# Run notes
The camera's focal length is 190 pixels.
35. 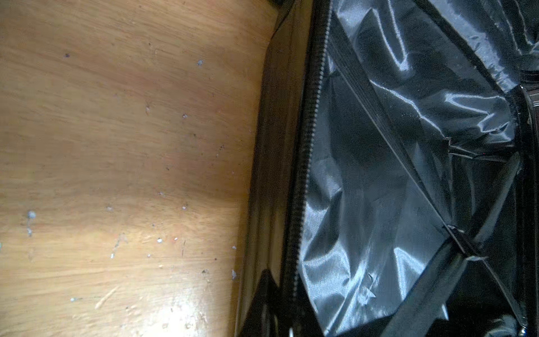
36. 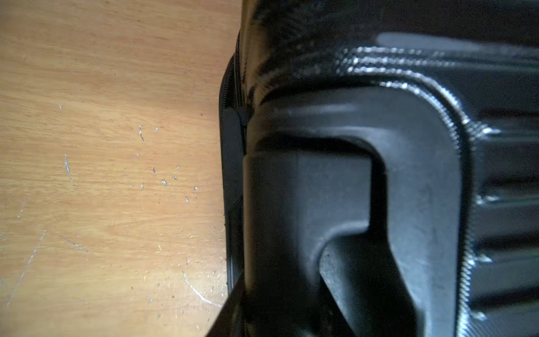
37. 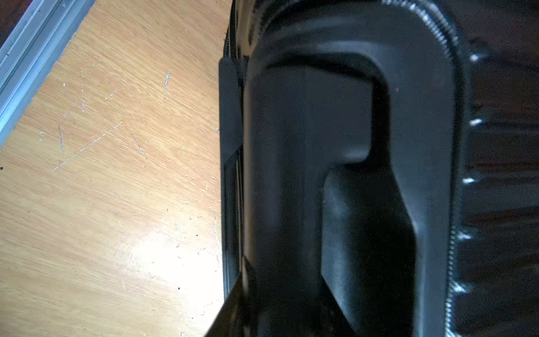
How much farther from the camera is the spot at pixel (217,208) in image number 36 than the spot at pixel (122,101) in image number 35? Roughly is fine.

12 centimetres

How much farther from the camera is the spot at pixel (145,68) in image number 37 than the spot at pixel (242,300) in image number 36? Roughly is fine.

15 centimetres

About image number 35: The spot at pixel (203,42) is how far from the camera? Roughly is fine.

15 centimetres

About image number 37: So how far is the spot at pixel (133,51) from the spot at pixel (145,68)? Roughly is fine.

2 centimetres

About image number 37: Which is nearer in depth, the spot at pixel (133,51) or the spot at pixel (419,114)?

the spot at pixel (419,114)

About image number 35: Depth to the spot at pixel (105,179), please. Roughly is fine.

12 centimetres

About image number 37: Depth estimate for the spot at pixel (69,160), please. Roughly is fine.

21 centimetres

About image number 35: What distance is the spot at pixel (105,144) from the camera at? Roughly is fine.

12 centimetres

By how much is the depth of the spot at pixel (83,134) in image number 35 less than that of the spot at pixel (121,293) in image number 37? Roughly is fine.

12 centimetres

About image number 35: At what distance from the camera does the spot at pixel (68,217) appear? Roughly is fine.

11 centimetres

